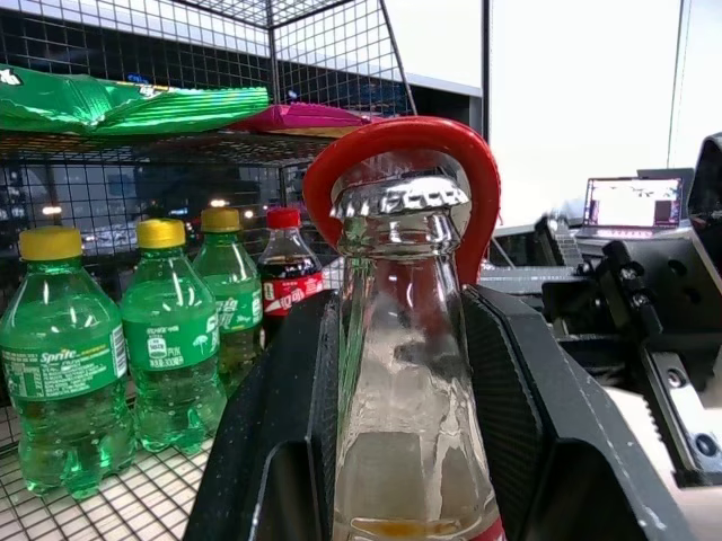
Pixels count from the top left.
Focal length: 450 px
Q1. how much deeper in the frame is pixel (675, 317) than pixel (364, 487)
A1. 0.045 meters

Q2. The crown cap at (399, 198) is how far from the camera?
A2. 0.087 meters

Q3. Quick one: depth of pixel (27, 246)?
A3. 0.250 meters

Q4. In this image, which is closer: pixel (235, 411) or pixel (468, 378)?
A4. Pixel (235, 411)

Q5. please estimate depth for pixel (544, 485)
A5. 0.061 meters

